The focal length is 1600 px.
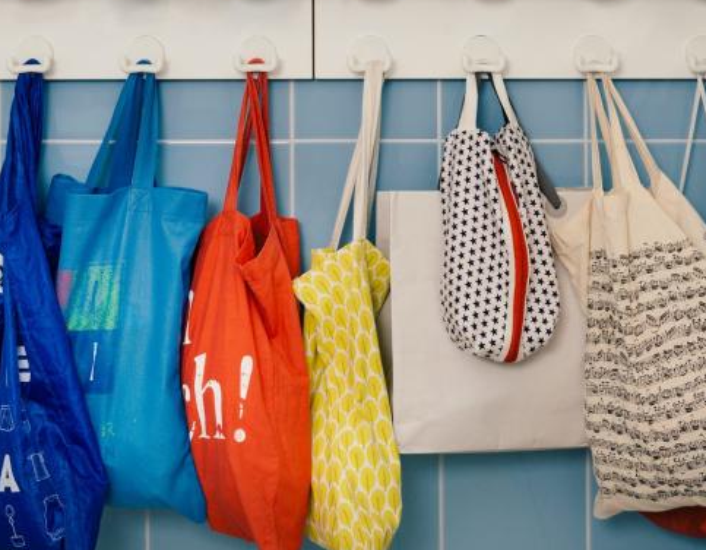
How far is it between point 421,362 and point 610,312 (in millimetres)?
220

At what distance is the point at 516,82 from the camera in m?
1.87

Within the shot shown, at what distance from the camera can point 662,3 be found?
1.84 meters

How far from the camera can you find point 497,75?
72.5 inches

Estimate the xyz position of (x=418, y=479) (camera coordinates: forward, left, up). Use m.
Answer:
(1.93, -0.08, -0.24)

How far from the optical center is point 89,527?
1.79 m

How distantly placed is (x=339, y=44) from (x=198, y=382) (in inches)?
16.7

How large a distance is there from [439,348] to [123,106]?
1.50 feet

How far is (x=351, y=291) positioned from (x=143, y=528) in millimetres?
405

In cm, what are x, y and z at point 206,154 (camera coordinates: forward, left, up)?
(189, 17, 14)

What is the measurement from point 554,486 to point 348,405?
30 centimetres

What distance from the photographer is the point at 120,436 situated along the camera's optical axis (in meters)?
1.79

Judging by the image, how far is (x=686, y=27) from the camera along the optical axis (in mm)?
1849

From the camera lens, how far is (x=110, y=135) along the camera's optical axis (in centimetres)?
184

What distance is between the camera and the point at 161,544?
1942 millimetres

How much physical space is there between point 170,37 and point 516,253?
48cm

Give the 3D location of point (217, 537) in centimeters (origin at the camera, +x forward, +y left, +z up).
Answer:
(194, 16, -31)

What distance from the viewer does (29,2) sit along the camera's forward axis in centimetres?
186
